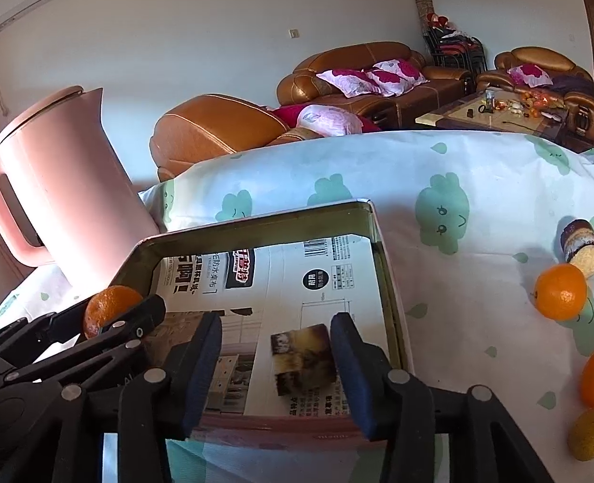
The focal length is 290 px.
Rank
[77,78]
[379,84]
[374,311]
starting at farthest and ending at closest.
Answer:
[379,84] > [77,78] > [374,311]

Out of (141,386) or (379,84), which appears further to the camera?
(379,84)

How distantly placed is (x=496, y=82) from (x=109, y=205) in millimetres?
3509

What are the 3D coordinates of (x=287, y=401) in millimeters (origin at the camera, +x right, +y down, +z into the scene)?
(-4, 86, 141)

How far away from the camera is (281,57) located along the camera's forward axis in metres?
2.257

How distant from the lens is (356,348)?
0.302 ft

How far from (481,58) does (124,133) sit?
4135 mm

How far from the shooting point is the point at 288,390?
5.56 inches

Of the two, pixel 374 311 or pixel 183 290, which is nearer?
pixel 374 311

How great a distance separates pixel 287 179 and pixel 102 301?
0.180 meters

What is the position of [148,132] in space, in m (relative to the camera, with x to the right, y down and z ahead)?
(-1.104, -0.832, 1.883)

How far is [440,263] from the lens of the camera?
7.65 inches

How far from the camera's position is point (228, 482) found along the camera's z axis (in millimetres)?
107

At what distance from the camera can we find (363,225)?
0.216 meters

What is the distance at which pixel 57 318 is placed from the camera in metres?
0.129

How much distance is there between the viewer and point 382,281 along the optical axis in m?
0.192

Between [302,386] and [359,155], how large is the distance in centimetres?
18.5
